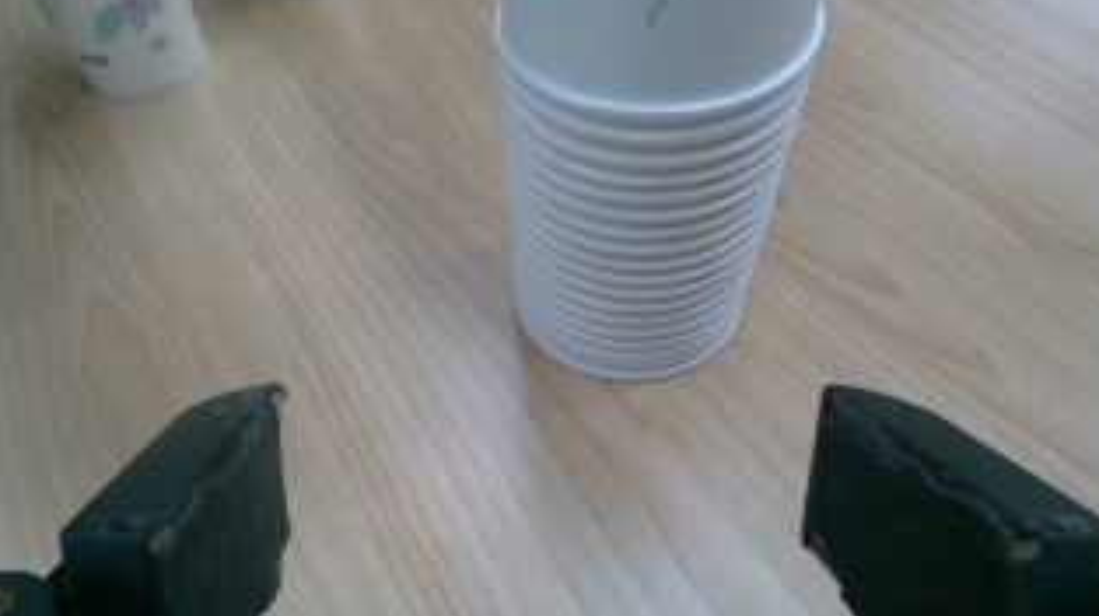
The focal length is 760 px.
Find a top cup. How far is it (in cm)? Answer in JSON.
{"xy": [642, 40], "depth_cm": 14.1}
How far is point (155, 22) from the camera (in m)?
0.31
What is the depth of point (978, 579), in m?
0.07
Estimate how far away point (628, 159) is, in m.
0.16
